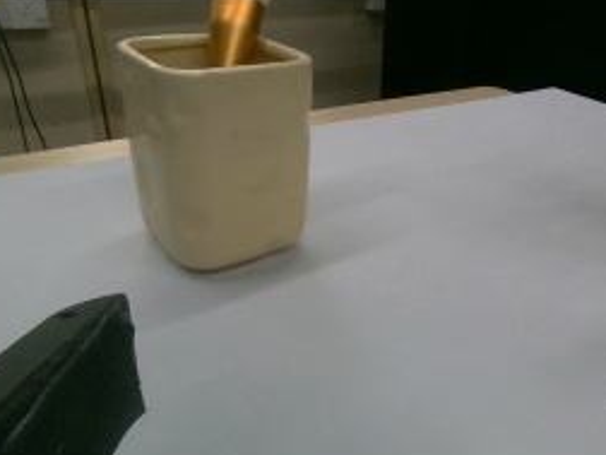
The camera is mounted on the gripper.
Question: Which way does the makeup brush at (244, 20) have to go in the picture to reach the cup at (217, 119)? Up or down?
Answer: Down

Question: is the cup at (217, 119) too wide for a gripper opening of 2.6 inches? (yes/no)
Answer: Yes

